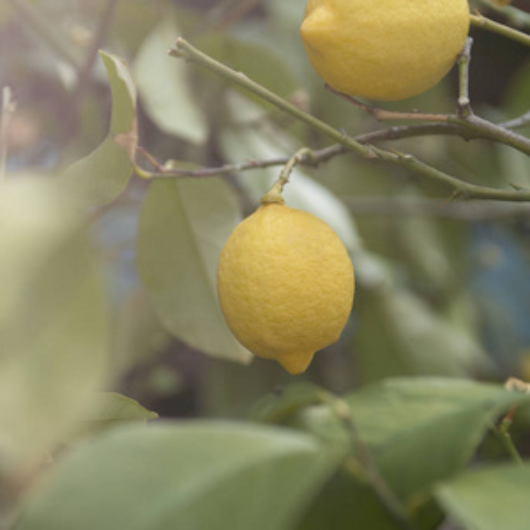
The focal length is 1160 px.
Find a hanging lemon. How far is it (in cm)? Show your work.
Position in the image: (285, 285)
Opposite edges: (271, 196), (297, 371)
Apparent size = √((297 - 271)² + (371 - 196)²) = 177 px
Real size ≈ 8.1 cm
Distance from the camera = focal length · real size / apparent size = 1160 · 8.1 / 177 = 53.1 cm
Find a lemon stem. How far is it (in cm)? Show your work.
Position in the image: (465, 80)
Opposite edges: (465, 119), (467, 37)
Apparent size = √((467 - 465)² + (119 - 37)²) = 82 px
Real size ≈ 3.8 cm
Distance from the camera = focal length · real size / apparent size = 1160 · 3.8 / 82 = 53.8 cm
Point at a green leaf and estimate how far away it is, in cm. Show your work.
Position in the image: (188, 260)
Opposite edges: (177, 181), (200, 350)
Apparent size = √((200 - 177)² + (350 - 181)²) = 171 px
Real size ≈ 9.4 cm
Distance from the camera = focal length · real size / apparent size = 1160 · 9.4 / 171 = 63.8 cm
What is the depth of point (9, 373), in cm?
40.2
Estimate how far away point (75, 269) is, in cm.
41.9
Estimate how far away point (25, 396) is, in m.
0.401
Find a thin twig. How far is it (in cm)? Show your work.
Position in the image: (304, 156)
Opposite edges: (145, 177), (460, 128)
Apparent size = √((460 - 145)² + (177 - 128)²) = 319 px
Real size ≈ 16.0 cm
Distance from the camera = focal length · real size / apparent size = 1160 · 16.0 / 319 = 58.2 cm
